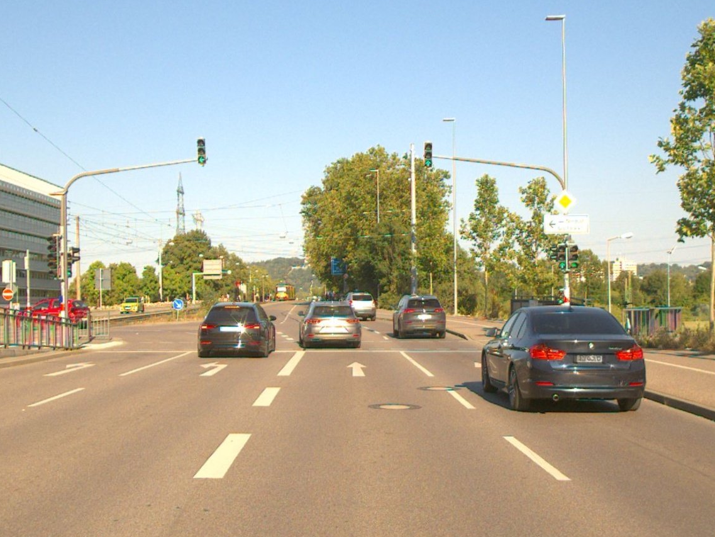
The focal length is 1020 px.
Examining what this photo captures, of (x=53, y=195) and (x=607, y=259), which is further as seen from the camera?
(x=607, y=259)

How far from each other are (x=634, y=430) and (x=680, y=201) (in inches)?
703

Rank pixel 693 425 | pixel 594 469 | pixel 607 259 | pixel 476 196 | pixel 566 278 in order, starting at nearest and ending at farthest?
1. pixel 594 469
2. pixel 693 425
3. pixel 566 278
4. pixel 607 259
5. pixel 476 196

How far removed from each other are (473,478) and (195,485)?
237 centimetres

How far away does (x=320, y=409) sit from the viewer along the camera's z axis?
46.9 feet

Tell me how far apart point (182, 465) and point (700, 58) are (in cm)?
2319

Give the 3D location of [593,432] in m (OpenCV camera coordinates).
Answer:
(2.76, 1.83, 11.79)

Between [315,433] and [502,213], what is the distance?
167ft

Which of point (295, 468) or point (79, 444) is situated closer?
point (295, 468)

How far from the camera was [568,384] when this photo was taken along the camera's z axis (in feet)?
42.4

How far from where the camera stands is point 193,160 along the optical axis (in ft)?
114

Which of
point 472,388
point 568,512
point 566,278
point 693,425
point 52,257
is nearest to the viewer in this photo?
point 568,512

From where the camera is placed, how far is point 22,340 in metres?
26.0

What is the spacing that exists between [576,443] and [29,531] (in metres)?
6.23

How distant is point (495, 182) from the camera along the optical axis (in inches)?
2469

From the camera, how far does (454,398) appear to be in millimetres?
15829

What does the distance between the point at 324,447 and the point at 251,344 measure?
52.1 ft

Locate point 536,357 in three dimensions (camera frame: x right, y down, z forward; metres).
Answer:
(2.32, 1.11, 13.14)

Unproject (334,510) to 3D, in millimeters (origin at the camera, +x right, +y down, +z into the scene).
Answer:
(-164, 1687, 7419)

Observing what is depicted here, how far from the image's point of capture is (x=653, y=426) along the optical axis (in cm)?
1241

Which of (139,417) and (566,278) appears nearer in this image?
(139,417)

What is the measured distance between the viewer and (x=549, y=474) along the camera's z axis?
8.93 meters

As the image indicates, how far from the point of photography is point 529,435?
11.6 m
